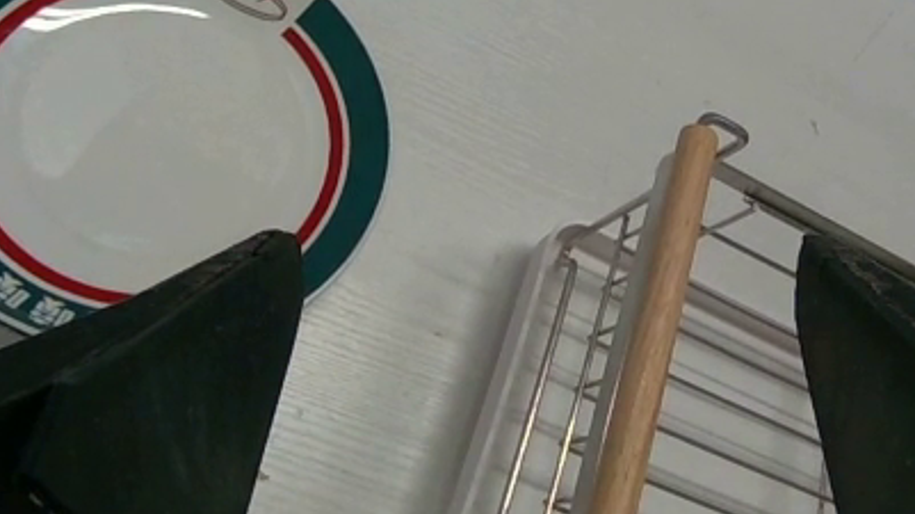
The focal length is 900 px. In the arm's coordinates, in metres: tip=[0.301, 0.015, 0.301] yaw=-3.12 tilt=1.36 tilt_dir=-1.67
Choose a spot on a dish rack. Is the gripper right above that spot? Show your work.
Dish rack: pixel (697, 503)
Going straight down, the gripper lands at: (238, 446)
Offset right in the image ≈ 0.229 m
Offset up in the image ≈ -0.015 m
Image right, in the arm's axes = (cos(yaw), sin(yaw)) = (cos(-3.12), sin(-3.12)) = (-1.000, -0.022)
Image up, in the arm's axes = (-sin(yaw), cos(yaw)) = (0.022, -1.000)
Move = offset right × image right + offset up × image up = 0.229 × (-1.000, -0.022) + (-0.015) × (0.022, -1.000) = (-0.229, 0.010) m
New position = tip + move = (0.301, 0.015) + (-0.229, 0.010) = (0.072, 0.025) m
Distance to move = √((-0.229)² + 0.010²) = 0.229 m
Lined up (within 0.02 m)? 0.229 ≥ 0.02, so no
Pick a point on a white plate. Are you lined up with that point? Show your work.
White plate: pixel (124, 97)
Going straight down, the gripper lands at: (238, 446)
Offset right in the image ≈ -0.075 m
Offset up in the image ≈ 0.143 m
Image right, in the arm's axes = (cos(yaw), sin(yaw)) = (cos(-3.12), sin(-3.12)) = (-1.000, -0.022)
Image up, in the arm's axes = (-sin(yaw), cos(yaw)) = (0.022, -1.000)
Move = offset right × image right + offset up × image up = -0.075 × (-1.000, -0.022) + 0.143 × (0.022, -1.000) = (0.078, -0.141) m
New position = tip + move = (0.301, 0.015) + (0.078, -0.141) = (0.379, -0.126) m
Distance to move = √(0.078² + (-0.141)²) = 0.161 m
Lined up (within 0.02 m)? 0.161 ≥ 0.02, so no
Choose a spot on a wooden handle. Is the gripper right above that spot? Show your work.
Wooden handle: pixel (681, 213)
Going straight down, the gripper lands at: (238, 446)
Offset right in the image ≈ 0.105 m
Offset up in the image ≈ 0.065 m
Image right, in the arm's axes = (cos(yaw), sin(yaw)) = (cos(-3.12), sin(-3.12)) = (-1.000, -0.022)
Image up, in the arm's axes = (-sin(yaw), cos(yaw)) = (0.022, -1.000)
Move = offset right × image right + offset up × image up = 0.105 × (-1.000, -0.022) + 0.065 × (0.022, -1.000) = (-0.104, -0.067) m
New position = tip + move = (0.301, 0.015) + (-0.104, -0.067) = (0.197, -0.052) m
Distance to move = √((-0.104)² + (-0.067)²) = 0.124 m
Lined up (within 0.02 m)? 0.124 ≥ 0.02, so no
